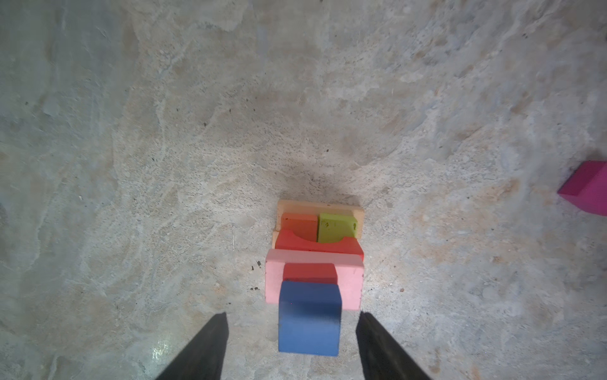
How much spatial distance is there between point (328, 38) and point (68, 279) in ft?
1.136

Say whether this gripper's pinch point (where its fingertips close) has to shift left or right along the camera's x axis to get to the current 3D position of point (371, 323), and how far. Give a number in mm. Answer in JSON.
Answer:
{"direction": "right", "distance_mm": 33}

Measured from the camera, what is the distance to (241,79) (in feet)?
0.590

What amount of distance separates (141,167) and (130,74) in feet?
0.244

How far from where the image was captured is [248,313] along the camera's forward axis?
22.5cm

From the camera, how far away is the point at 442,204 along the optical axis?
0.188 metres

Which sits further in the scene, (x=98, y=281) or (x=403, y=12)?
(x=98, y=281)

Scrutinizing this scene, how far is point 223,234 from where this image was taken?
0.678 ft

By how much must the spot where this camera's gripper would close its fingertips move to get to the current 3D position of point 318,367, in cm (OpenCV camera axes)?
(2.7, 12.1, 14.2)

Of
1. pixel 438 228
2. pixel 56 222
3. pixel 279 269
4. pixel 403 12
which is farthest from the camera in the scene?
pixel 56 222

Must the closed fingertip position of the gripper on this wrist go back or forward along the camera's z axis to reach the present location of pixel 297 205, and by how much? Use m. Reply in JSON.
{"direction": "forward", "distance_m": 0.087}

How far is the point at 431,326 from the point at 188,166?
0.278 m

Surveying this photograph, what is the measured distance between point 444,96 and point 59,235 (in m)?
0.386

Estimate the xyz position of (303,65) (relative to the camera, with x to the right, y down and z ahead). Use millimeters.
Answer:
(7, -104, 174)

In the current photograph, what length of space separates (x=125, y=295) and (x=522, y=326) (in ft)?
1.329

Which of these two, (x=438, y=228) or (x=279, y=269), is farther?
(x=438, y=228)

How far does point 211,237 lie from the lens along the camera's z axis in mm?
208

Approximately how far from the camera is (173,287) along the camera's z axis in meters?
0.224

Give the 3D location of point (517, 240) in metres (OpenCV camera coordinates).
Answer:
(0.199, 0.032, 0.190)

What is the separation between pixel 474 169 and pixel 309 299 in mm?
180

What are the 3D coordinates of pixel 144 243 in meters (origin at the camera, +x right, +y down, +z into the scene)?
(-0.151, 0.040, 0.215)

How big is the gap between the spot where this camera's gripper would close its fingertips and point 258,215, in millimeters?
117

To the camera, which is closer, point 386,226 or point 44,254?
point 386,226

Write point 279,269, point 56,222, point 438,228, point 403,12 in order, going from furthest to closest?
point 56,222 → point 438,228 → point 403,12 → point 279,269

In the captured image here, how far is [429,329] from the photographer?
214mm

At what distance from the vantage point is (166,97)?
0.607ft

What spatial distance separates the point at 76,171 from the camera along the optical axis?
0.204 meters
